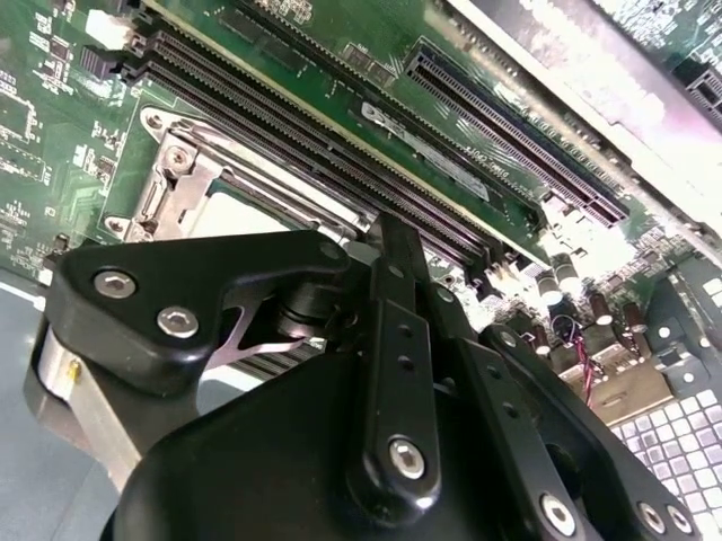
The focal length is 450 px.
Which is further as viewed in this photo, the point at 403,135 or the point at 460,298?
the point at 460,298

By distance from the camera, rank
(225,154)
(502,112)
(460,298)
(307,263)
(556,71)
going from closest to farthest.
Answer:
(556,71) → (307,263) → (502,112) → (225,154) → (460,298)

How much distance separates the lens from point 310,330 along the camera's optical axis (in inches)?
4.36

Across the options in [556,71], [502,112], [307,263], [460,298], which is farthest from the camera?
[460,298]

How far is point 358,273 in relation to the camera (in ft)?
0.385

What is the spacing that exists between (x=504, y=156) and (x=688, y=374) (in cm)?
11.1

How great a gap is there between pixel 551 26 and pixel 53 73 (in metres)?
0.153

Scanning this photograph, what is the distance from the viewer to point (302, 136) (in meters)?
0.146

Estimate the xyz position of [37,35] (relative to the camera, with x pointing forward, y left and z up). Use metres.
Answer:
(0.136, 0.099, 0.071)

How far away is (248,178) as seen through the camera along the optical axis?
0.158 meters

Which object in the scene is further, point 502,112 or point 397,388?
point 502,112

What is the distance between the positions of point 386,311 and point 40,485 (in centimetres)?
16.9

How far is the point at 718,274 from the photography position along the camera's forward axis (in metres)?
0.157

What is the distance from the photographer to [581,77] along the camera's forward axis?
0.065 meters

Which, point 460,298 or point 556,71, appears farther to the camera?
point 460,298

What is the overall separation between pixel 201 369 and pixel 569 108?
0.238 feet

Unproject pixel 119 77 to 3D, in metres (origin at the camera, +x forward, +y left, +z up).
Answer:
(0.142, 0.077, 0.061)

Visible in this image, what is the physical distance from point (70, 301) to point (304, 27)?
0.099 meters

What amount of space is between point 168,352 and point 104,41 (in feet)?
0.318

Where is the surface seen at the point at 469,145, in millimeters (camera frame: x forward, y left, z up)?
(147, -36, 40)

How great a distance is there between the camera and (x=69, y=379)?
74 millimetres

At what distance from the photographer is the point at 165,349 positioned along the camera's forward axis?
0.218 ft

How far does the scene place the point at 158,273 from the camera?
0.079 meters
